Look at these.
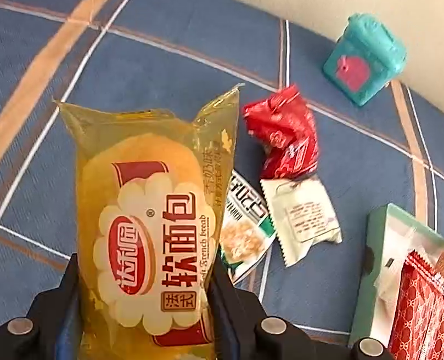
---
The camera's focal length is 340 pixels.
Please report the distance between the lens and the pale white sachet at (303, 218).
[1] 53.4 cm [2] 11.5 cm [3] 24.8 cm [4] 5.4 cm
3
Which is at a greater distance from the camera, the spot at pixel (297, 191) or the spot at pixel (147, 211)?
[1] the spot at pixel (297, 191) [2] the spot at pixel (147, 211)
1
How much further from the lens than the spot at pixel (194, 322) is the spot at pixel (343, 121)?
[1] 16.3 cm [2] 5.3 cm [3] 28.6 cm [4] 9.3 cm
3
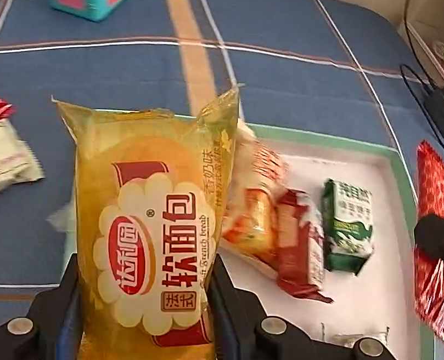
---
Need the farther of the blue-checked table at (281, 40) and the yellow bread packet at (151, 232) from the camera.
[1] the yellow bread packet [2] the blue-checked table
2
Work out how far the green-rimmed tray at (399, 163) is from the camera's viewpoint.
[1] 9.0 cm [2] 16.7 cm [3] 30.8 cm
3
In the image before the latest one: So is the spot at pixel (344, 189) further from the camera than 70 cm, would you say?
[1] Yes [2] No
2
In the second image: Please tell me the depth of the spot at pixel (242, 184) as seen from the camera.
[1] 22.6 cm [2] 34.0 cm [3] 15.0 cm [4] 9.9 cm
1
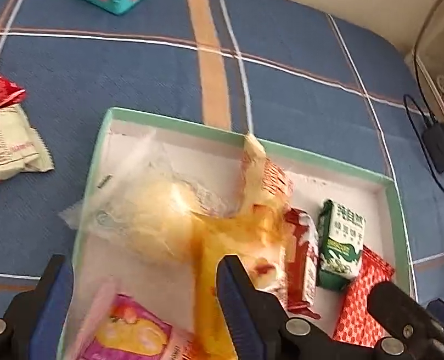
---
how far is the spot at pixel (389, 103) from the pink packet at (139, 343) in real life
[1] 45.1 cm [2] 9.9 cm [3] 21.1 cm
1
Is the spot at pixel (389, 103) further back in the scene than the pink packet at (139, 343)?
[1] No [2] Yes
2
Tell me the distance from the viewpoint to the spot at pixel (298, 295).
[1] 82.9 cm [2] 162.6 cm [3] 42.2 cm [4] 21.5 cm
4
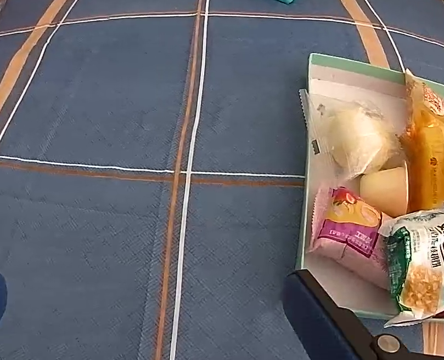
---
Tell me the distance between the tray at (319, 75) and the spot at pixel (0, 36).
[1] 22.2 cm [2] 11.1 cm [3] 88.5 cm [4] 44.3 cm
4
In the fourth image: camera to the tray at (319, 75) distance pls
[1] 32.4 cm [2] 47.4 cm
1
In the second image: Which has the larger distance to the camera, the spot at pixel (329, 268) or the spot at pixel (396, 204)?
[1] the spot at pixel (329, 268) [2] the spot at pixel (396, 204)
2
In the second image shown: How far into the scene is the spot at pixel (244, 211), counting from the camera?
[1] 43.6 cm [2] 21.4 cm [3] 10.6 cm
2
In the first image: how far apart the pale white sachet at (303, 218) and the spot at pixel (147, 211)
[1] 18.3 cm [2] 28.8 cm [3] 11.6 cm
1
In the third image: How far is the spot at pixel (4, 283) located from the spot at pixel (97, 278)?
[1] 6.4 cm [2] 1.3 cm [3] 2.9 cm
1
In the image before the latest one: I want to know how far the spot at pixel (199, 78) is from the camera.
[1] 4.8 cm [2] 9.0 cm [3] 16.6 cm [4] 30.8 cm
4
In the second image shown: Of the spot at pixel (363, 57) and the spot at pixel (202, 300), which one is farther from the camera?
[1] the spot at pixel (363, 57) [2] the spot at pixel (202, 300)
1
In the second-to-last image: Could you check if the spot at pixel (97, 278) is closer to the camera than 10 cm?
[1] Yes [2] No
2
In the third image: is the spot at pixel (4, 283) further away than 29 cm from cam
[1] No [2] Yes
1
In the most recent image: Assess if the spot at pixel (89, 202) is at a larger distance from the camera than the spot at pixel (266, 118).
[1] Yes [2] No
2
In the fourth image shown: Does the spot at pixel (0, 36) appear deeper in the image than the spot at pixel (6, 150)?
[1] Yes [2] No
1
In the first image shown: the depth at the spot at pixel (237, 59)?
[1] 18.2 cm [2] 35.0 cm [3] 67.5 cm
2
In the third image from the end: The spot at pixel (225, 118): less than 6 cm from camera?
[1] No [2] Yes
1
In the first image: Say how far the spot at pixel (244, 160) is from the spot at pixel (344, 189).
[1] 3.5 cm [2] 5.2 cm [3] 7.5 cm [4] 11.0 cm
4
